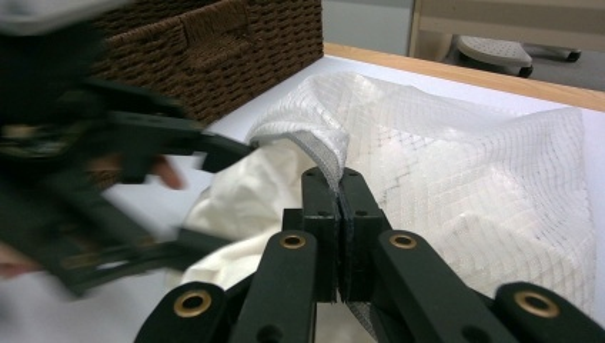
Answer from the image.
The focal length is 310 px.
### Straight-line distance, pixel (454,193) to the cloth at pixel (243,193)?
0.13 meters

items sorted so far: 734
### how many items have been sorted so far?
734 items have been sorted so far.

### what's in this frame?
A black gripper is pinching the edge of a white mesh item on a white table, with another blurry gripper at left and a brown woven basket behind.

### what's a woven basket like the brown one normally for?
storing or carrying things

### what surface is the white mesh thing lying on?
on a white tabletop

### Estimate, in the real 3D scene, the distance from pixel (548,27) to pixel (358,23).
0.71 meters

